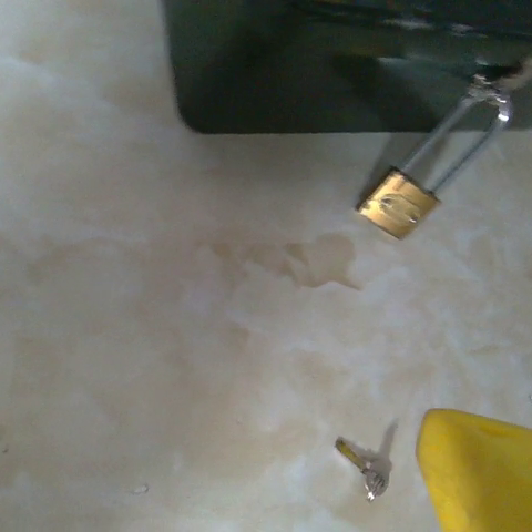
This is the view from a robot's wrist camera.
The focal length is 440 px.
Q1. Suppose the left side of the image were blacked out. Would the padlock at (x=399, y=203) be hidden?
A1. no

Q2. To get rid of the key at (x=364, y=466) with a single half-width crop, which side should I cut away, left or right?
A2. right

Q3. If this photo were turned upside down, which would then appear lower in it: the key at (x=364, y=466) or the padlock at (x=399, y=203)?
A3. the padlock

